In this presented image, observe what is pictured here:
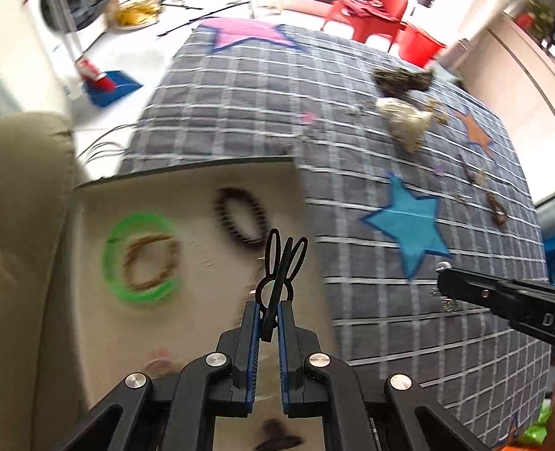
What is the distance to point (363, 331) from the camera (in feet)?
0.730

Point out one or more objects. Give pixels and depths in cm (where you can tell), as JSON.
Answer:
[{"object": "beige sofa", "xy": [4, 249]}, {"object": "blue star", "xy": [410, 228], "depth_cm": 27.4}, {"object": "pale pouch", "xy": [404, 122], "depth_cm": 28.0}, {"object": "black rabbit-shaped hair clip", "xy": [282, 266]}, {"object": "brown bracelet", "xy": [150, 266]}, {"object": "dark pouch", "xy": [402, 80], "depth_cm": 32.1}]

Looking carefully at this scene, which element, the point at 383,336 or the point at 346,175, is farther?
the point at 346,175

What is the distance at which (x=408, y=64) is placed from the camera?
1.425ft

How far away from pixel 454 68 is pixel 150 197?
236.0 centimetres

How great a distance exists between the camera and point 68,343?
0.378 m

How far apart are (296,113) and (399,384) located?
30.3 centimetres

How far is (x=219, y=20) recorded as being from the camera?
370 mm

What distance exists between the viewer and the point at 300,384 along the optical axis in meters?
0.070

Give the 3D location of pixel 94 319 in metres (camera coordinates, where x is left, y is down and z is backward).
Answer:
(0.159, 0.080, -0.177)

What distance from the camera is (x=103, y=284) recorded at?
7.49 inches

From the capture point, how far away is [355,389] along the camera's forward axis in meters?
0.062

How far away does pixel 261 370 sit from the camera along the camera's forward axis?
192 millimetres

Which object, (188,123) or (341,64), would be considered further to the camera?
(341,64)

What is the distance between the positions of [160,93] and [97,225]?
0.188m

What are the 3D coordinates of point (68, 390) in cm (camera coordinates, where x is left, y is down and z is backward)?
(44.6, 34.4, -33.4)

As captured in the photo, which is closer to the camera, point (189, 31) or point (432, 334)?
point (432, 334)

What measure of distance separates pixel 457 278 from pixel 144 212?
10.07 inches
